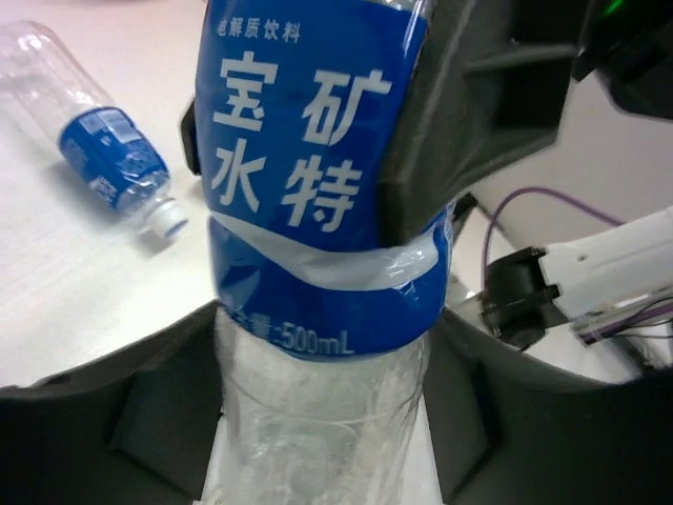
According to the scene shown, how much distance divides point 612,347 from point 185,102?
0.855 m

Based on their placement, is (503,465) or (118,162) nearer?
(503,465)

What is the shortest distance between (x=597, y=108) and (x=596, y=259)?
33.1 cm

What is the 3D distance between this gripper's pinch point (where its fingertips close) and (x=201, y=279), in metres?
0.261

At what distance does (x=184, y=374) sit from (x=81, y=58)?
477 mm

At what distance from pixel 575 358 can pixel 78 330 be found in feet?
2.332

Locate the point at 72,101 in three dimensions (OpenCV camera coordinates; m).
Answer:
(-0.222, -0.130, 0.336)

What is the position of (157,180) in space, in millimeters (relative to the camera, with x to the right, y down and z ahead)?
(-155, -66, 348)

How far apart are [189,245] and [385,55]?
0.353 metres

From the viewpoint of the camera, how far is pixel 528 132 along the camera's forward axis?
0.094 m

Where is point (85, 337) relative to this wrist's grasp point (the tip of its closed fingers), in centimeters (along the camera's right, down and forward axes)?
(-18.3, 4.2, 15.4)

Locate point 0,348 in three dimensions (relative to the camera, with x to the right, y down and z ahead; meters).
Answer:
(-0.227, 0.061, 0.272)

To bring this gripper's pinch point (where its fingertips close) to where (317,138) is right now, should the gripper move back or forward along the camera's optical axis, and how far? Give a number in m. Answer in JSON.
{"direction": "back", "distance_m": 0.072}

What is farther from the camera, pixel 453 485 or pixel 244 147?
pixel 244 147

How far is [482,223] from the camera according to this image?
2.391 ft

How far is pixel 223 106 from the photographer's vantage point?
0.084 metres

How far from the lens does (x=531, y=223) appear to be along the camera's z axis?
72.5 cm

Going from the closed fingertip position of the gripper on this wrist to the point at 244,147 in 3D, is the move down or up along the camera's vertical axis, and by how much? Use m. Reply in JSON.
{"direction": "up", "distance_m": 0.039}

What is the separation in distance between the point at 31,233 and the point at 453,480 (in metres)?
0.366

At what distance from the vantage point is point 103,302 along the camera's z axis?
0.322 meters

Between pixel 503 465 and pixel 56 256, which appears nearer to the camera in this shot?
pixel 503 465

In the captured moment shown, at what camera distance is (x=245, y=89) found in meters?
0.082

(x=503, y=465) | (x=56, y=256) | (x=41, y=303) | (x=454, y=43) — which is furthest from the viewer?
(x=56, y=256)

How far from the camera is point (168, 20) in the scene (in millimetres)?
529

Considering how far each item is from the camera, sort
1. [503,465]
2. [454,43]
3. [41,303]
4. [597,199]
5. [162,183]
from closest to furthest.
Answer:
[503,465] < [454,43] < [41,303] < [162,183] < [597,199]

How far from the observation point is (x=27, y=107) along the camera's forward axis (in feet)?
1.149

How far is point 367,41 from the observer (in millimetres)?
70
